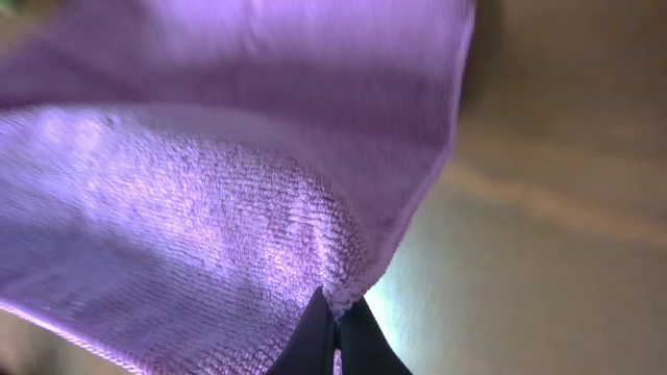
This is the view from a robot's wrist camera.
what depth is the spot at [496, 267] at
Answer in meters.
0.193 meters
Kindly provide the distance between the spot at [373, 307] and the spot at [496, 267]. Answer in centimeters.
8.2 centimeters
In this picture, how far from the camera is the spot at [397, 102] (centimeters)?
19.1 centimeters
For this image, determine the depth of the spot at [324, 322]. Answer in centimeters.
7.3 centimeters
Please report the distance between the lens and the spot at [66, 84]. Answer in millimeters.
254 millimeters
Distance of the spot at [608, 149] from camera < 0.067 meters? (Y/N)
N
